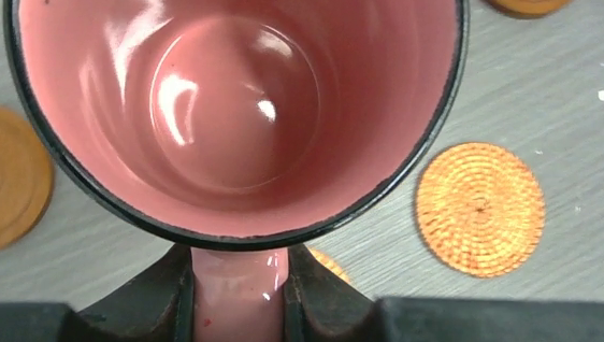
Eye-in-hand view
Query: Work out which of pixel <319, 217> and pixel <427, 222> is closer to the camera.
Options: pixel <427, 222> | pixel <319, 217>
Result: pixel <319, 217>
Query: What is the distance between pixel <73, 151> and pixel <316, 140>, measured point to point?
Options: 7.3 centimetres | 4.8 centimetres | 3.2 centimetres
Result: 7.3 centimetres
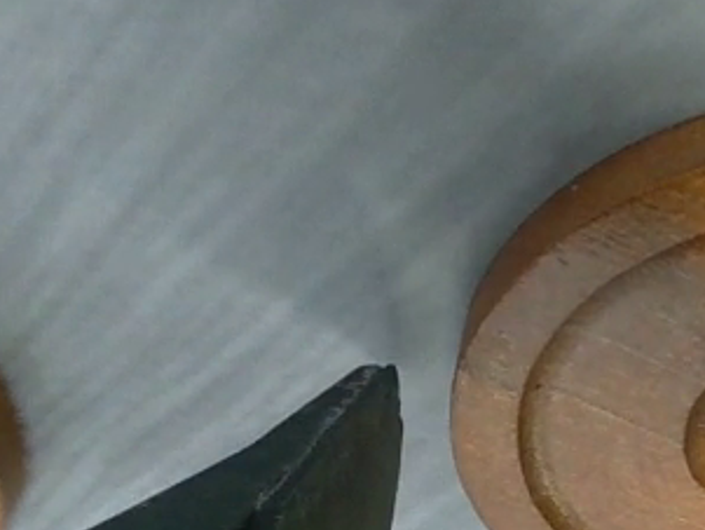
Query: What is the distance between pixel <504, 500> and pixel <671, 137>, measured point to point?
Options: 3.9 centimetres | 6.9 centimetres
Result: 6.9 centimetres
